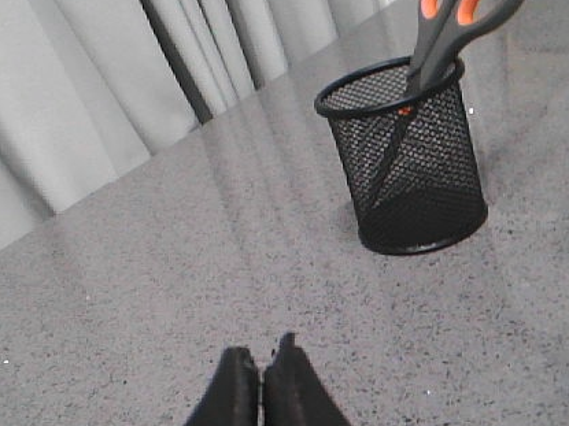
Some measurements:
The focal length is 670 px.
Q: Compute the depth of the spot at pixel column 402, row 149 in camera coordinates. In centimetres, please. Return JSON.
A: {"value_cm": 39.3}
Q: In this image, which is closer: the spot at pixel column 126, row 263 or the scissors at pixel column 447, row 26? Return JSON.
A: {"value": "scissors at pixel column 447, row 26"}
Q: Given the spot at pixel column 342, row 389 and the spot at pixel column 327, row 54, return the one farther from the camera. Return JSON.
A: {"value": "spot at pixel column 327, row 54"}
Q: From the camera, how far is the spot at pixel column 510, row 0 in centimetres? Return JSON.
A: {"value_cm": 35.8}
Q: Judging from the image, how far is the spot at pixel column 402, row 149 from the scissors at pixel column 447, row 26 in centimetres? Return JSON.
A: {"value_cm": 7.5}
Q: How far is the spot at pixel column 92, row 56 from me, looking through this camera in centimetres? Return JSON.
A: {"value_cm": 68.4}
